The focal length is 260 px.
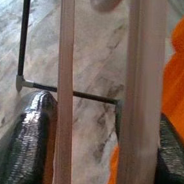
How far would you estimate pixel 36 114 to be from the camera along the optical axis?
0.074 m

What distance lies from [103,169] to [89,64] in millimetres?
382

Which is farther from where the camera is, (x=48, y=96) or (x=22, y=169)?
(x=48, y=96)

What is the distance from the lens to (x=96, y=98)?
0.877 m

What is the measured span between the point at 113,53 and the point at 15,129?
38.45 inches

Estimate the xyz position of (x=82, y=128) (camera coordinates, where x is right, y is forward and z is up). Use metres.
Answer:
(-0.032, 0.853, -0.121)

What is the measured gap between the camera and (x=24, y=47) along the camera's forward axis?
29.76 inches

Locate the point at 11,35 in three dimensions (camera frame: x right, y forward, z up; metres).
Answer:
(-0.299, 0.960, 0.212)

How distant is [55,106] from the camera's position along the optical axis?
0.089m

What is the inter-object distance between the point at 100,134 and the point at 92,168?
0.377 ft

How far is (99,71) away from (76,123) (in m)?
0.228

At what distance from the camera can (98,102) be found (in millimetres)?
912

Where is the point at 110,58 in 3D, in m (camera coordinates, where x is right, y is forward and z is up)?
(0.070, 1.013, 0.126)

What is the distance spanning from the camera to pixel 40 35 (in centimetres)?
98.8

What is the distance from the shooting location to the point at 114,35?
107.1 cm

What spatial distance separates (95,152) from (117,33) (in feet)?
1.648

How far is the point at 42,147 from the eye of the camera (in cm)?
6.4

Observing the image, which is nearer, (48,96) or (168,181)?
(168,181)

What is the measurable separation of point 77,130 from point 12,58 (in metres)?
0.343

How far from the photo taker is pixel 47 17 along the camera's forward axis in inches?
40.77
